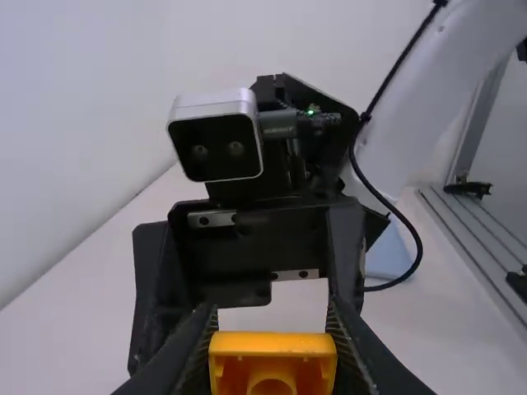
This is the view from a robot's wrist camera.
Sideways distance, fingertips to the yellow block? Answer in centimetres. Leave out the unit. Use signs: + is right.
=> -0.6
